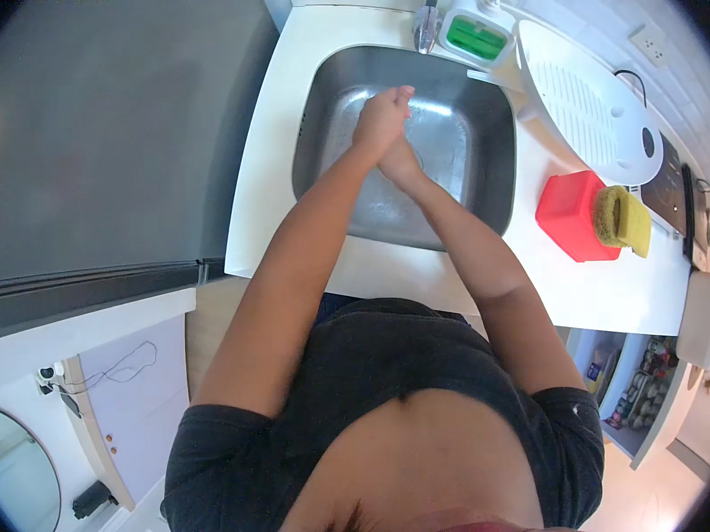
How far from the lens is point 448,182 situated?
60.6cm

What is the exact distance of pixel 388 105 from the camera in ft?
1.039

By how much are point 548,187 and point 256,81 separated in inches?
22.40

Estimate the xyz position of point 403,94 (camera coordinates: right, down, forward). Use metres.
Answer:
(0.068, -0.233, 0.315)

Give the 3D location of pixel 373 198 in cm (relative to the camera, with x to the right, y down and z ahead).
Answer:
(4.3, -15.8, 63.0)

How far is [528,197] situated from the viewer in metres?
0.397

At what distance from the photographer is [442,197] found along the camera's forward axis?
0.342 m

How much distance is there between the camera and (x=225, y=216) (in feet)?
1.380

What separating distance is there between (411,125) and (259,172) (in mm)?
399

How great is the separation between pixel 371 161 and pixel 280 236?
14.8 centimetres

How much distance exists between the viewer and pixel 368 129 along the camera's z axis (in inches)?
12.60

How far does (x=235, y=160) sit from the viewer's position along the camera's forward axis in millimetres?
411

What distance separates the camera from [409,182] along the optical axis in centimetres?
35.6

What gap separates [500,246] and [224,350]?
1.075ft

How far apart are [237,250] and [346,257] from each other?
0.182 m

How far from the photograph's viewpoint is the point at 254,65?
0.391 metres

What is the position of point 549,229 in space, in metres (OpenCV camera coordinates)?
(0.348, -0.065, 0.394)
